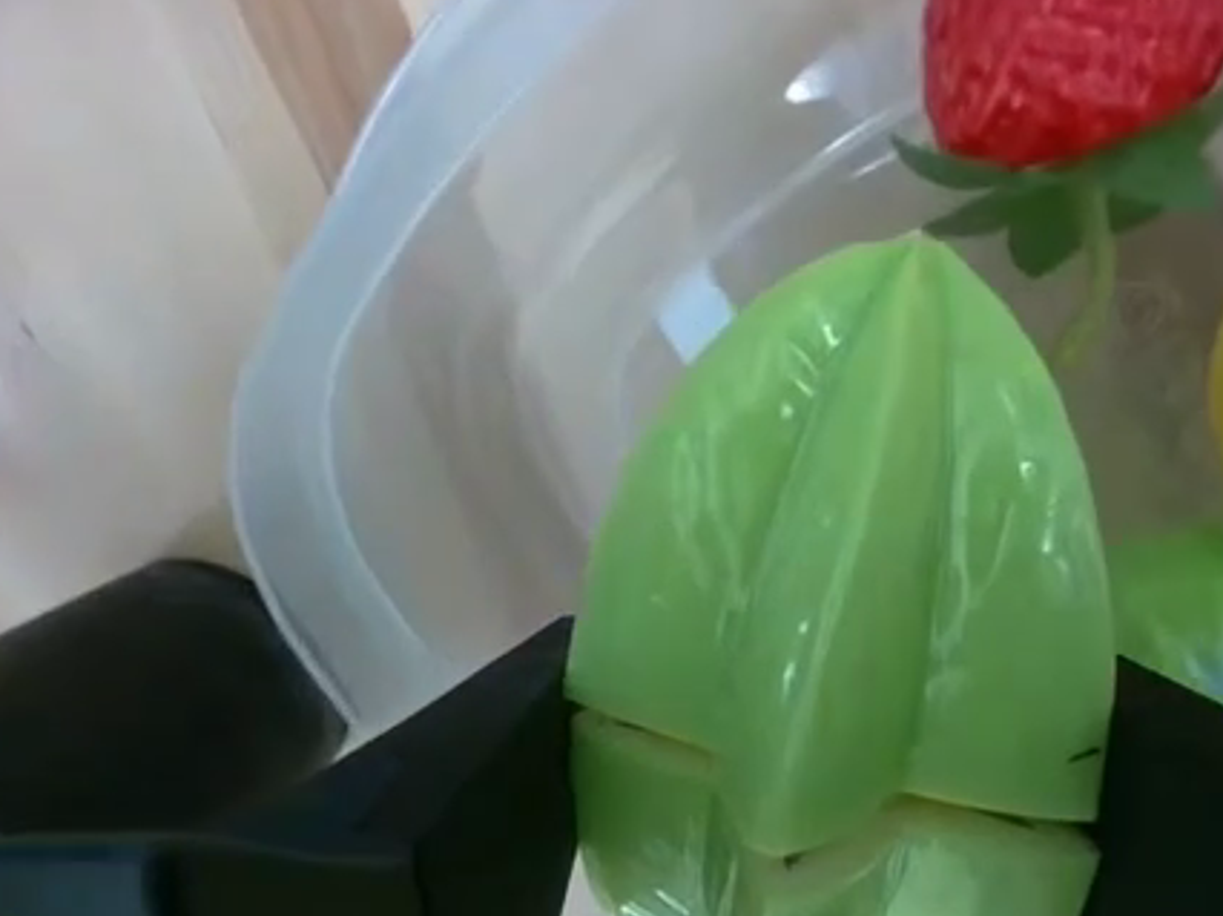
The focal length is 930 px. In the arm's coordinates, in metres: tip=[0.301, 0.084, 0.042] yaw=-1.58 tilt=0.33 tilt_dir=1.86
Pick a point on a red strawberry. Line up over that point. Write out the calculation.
Red strawberry: pixel (1078, 50)
Spot straight below the gripper: (787, 653)
Gap right in the image ≈ 0.022 m
Gap up in the image ≈ 0.064 m
Image right, in the arm's axes = (cos(yaw), sin(yaw)) = (cos(-1.58), sin(-1.58)) = (-0.009, -1.000)
Image up, in the arm's axes = (-sin(yaw), cos(yaw)) = (1.000, -0.009)
Move = gap right · image right + gap up · image up = 0.022 · (-0.009, -1.000) + 0.064 · (1.000, -0.009) = (0.064, -0.023) m
New position = tip + move = (0.301, 0.084) + (0.064, -0.023) = (0.365, 0.061) m
Distance to move = √(0.064² + (-0.023)²) = 0.068 m
Already lined up (within 0.02 m)? 0.068 ≥ 0.02, so no
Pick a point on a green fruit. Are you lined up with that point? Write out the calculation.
Green fruit: pixel (842, 679)
Spot straight below the gripper: (787, 653)
Gap right in the image ≈ 0.011 m
Gap up in the image ≈ 0.018 m (measured in the arm's xy plane; from this camera angle, the point appears below the landing spot)
Image right, in the arm's axes = (cos(yaw), sin(yaw)) = (cos(-1.58), sin(-1.58)) = (-0.009, -1.000)
Image up, in the arm's axes = (-sin(yaw), cos(yaw)) = (1.000, -0.009)
Move = gap right · image right + gap up · image up = 0.011 · (-0.009, -1.000) + 0.018 · (1.000, -0.009) = (0.018, -0.011) m
New position = tip + move = (0.301, 0.084) + (0.018, -0.011) = (0.319, 0.073) m
Distance to move = √(0.018² + (-0.011)²) = 0.021 m
Lined up (within 0.02 m)? 0.021 ≥ 0.02, so no
